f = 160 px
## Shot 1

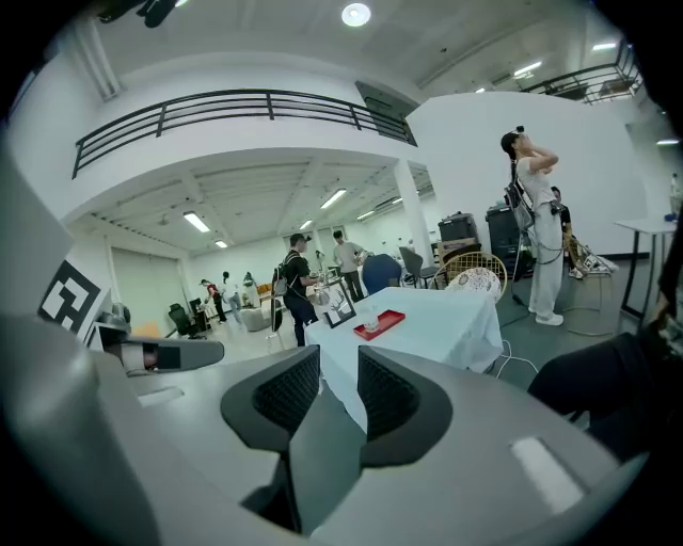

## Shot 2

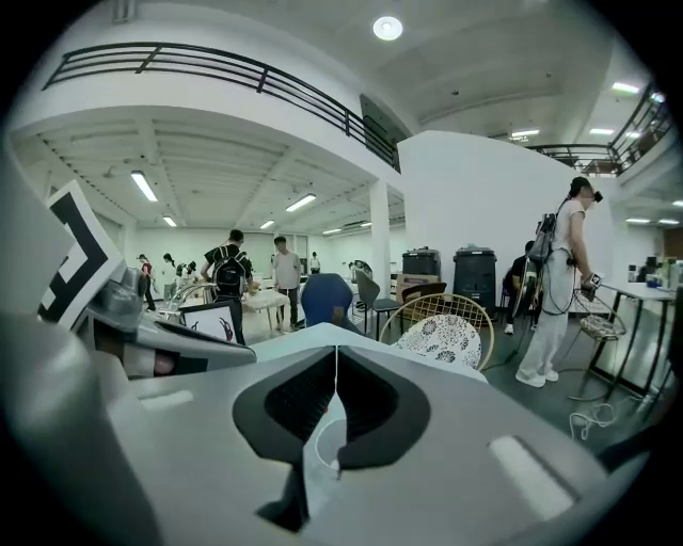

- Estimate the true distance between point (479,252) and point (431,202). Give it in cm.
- 140 cm.
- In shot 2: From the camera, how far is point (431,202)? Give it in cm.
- 261 cm.
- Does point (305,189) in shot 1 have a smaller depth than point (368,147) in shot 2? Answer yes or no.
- No.
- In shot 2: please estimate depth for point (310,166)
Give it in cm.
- 248 cm.
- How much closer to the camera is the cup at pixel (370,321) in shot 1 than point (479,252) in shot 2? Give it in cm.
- 109 cm.
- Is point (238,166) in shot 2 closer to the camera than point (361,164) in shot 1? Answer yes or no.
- Yes.
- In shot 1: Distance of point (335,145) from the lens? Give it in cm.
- 188 cm.
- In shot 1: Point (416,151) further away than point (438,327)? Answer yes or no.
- Yes.
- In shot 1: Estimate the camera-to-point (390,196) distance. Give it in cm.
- 452 cm.
